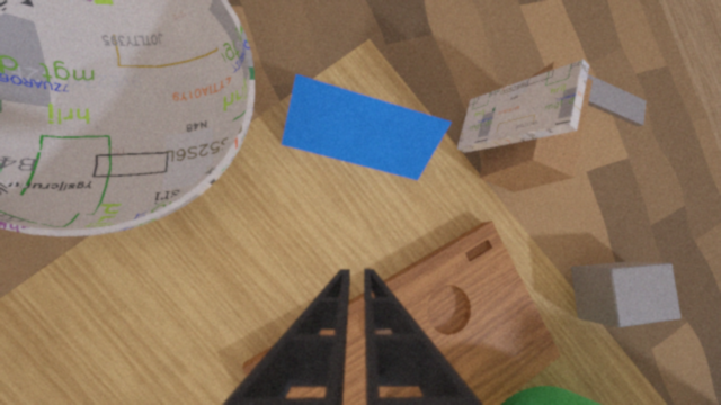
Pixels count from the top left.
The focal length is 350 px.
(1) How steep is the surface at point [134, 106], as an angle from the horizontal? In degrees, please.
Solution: 0
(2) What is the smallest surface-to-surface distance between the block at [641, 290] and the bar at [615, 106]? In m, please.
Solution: 0.13
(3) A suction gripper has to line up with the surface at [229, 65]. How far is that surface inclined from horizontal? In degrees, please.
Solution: 53
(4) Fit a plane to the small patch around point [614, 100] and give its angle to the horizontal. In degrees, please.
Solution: 0
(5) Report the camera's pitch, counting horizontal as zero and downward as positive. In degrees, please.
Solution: 73
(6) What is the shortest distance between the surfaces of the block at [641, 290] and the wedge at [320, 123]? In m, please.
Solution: 0.15
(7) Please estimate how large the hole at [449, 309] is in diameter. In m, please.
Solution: 0.04
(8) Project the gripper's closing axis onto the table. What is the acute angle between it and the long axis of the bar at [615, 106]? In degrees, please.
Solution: 16
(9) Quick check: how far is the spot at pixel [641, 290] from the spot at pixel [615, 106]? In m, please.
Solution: 0.17
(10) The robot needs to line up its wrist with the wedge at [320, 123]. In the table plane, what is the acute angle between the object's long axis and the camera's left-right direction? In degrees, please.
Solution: 11
